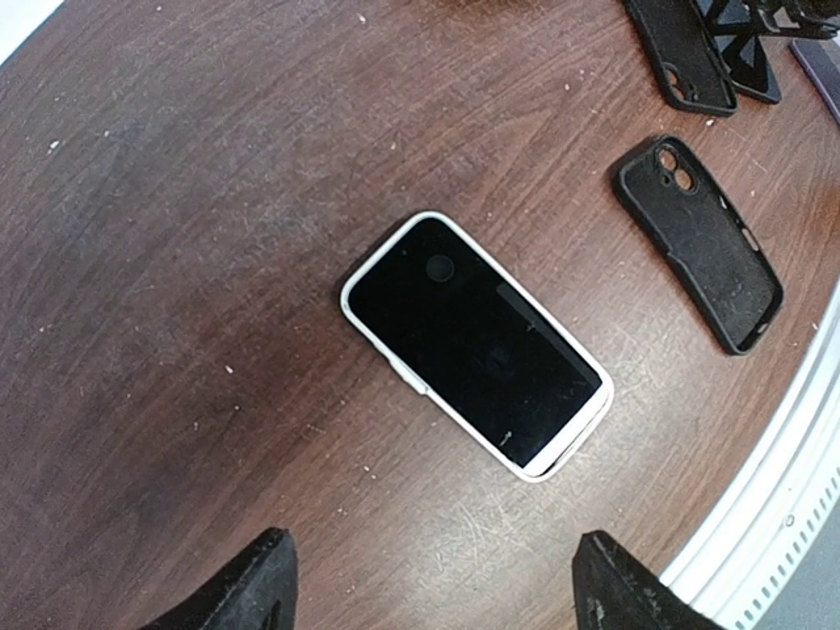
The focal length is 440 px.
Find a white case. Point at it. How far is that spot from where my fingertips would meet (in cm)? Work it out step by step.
Where the fingertips would meet: at (436, 557), depth ≈ 9.3 cm
White case: at (479, 344), depth ≈ 23.0 cm
Ahead = object depth - fingertip depth = 23.0 - 9.3 = 13.7 cm
Right of the fingertips ≈ 2.4 cm
Down from the fingertips ≈ -4.5 cm
Total distance = √(ahead² + right² + down²) = √(13.7² + 2.4² + (-4.5)²) = 14.6 cm
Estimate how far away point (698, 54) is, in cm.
27.6
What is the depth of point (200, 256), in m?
0.233
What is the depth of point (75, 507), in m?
0.209
